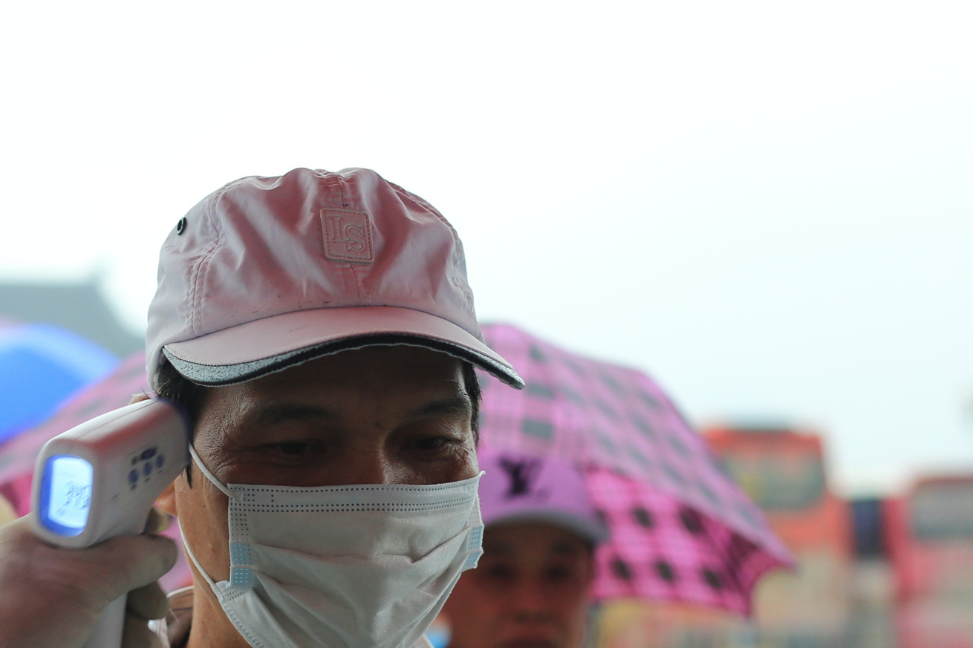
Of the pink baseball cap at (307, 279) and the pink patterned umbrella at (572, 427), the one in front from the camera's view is the pink baseball cap.
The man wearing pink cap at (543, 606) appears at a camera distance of 184 cm.
